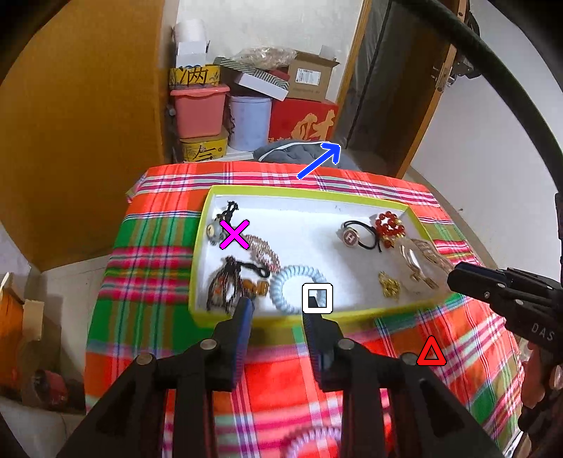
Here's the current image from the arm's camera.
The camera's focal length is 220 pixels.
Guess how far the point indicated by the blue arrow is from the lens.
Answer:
I'd estimate 1.725 m.
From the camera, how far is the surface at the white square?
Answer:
The camera is 0.197 m from the surface at the white square.
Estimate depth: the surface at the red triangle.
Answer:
That's 0.173 m.
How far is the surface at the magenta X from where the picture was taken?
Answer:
The surface at the magenta X sits about 0.216 m away.
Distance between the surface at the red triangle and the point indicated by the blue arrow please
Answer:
About 1.872 m, straight-line.
